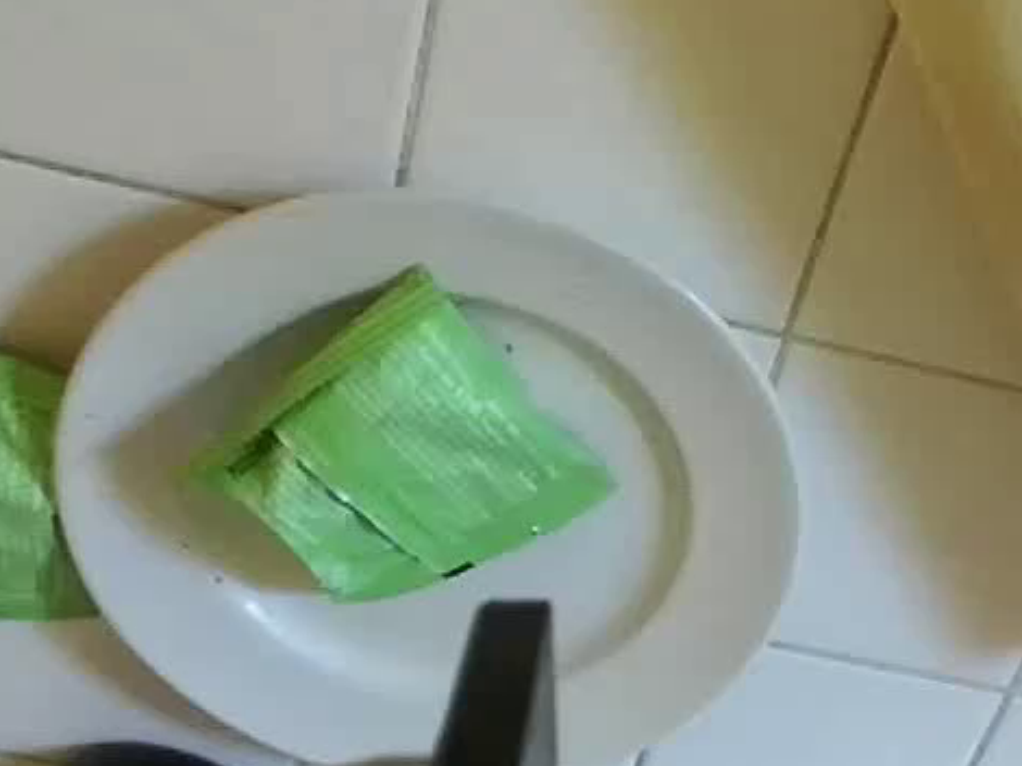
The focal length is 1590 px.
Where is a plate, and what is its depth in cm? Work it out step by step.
Position in the image: (633, 610)
Opposite edges: (55, 469), (794, 489)
Size in pixels = sqrt((794 - 55)^2 + (489 - 469)^2) = 739 px
Real size: about 20.7 cm
Distance = focal length * real size / size in pixels = 1590 * 20.7 / 739 = 44.5 cm
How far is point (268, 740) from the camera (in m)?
0.50
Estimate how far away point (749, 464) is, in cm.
45.1
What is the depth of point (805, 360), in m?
0.45
